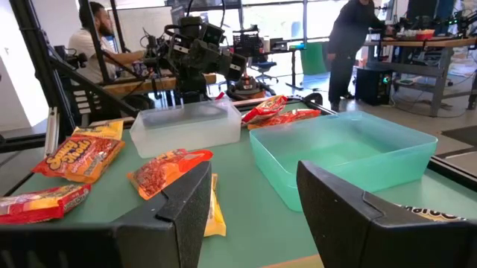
Q: To be centred horizontally in the shot, must the teal bin near (348, 137) move to the right or to the left?
a. right b. left
A: b. left
Q: Which is it in the photo: is the teal bin near (348, 137) to the left or to the right of the orange-red packet near (156, 175)?
a. right b. left
A: a. right
